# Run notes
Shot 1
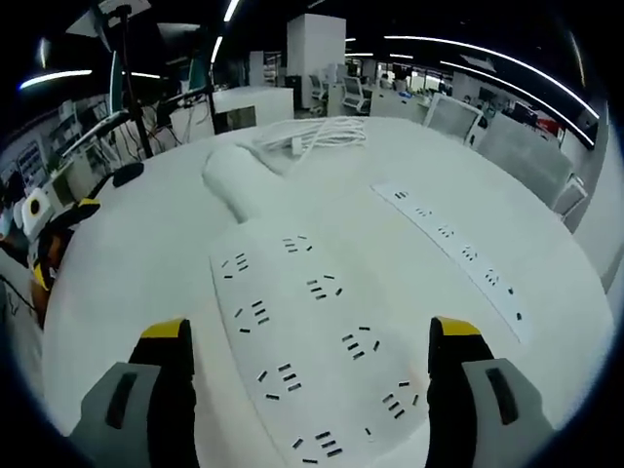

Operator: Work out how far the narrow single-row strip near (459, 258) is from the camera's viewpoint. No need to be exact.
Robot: 7 in
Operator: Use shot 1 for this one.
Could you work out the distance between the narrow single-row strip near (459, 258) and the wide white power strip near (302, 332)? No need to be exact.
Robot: 7 in
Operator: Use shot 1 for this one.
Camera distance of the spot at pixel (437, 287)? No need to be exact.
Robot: 6 in
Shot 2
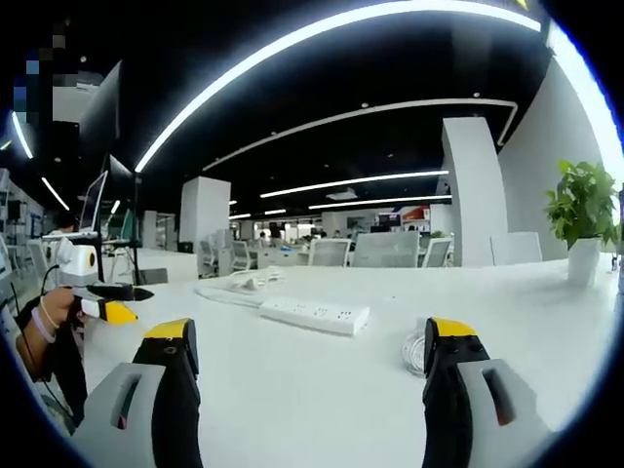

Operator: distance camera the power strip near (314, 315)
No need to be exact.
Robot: 13 in
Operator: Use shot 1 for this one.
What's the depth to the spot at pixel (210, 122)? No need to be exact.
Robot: 59 in
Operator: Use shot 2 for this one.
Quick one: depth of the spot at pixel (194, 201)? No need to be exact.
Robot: 170 in
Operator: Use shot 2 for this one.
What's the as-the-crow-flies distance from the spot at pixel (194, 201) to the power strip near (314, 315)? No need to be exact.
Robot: 194 in
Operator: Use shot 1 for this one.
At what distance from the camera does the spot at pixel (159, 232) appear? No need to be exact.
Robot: 9 in
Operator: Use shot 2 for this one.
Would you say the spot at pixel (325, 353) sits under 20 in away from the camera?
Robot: yep
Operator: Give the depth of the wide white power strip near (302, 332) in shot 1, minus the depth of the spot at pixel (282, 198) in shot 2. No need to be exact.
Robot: -189 in
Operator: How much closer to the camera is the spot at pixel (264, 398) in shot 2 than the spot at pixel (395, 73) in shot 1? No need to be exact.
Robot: 129 in
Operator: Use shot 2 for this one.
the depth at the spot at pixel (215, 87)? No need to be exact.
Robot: 65 in
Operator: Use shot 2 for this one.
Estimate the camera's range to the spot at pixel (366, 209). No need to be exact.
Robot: 183 in
